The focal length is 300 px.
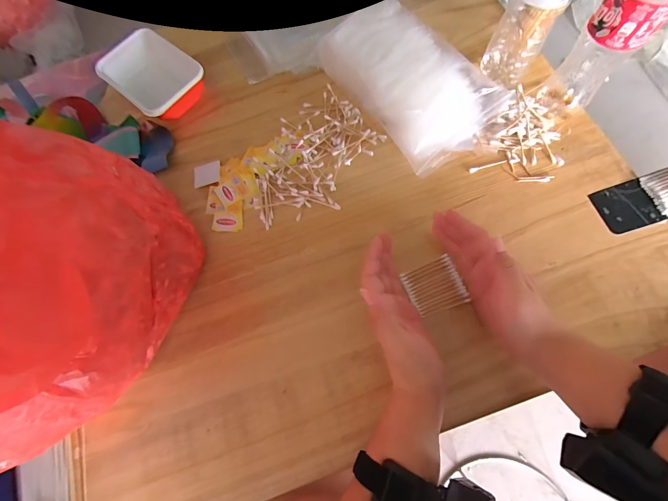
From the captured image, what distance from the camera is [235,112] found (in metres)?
0.49

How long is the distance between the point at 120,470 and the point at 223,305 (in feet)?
0.73

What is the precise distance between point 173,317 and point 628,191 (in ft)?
2.00

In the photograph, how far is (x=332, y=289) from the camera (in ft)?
1.25

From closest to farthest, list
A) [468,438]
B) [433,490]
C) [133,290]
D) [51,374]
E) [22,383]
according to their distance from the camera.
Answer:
[22,383] < [51,374] < [433,490] < [133,290] < [468,438]

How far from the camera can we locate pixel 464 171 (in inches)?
16.40

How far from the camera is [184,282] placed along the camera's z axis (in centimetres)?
38.6

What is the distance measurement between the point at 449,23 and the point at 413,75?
18.1 centimetres

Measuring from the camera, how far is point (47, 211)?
254mm

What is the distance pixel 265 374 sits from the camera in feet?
1.21

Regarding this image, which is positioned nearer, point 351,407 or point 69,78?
point 351,407

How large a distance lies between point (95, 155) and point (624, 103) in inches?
58.02

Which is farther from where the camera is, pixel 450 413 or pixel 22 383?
pixel 450 413

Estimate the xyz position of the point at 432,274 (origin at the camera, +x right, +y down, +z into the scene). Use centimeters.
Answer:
(12.4, 3.0, 38.0)

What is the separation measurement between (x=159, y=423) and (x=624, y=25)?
0.67 meters

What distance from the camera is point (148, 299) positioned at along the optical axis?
35.0 cm

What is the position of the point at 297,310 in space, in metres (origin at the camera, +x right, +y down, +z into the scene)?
(-0.047, 0.075, 0.380)

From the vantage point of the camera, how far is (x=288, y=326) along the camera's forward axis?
378mm

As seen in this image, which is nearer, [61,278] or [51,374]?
[51,374]

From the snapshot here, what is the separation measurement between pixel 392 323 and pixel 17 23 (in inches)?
64.68

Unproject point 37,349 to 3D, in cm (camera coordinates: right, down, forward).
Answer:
(-20.8, 6.9, 21.0)

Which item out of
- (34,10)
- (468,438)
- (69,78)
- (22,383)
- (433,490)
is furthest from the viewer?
(34,10)

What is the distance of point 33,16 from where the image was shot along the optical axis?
41.99 inches
